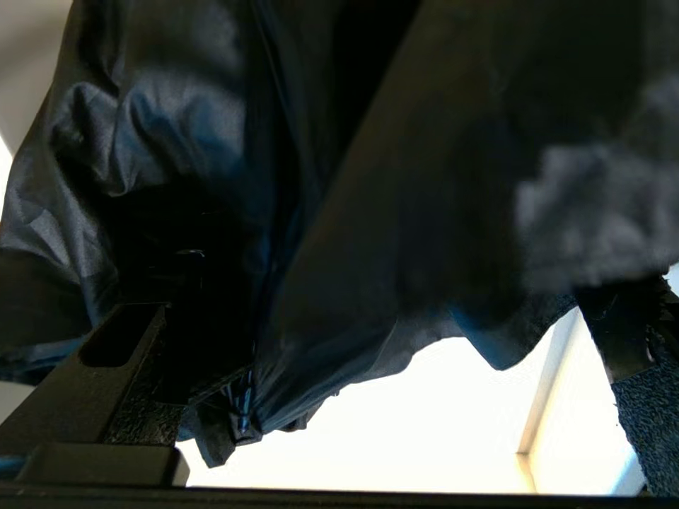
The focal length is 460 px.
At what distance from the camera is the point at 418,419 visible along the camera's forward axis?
10.75 inches

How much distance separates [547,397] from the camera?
25.9cm

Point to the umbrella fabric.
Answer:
(198, 177)

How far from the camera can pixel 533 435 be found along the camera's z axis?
0.919ft

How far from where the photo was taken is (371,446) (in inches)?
11.28

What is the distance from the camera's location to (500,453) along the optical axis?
0.293 meters

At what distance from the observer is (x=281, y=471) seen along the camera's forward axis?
30.1 cm

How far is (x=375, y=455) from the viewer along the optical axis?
0.952 ft

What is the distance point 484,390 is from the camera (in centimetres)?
25.9
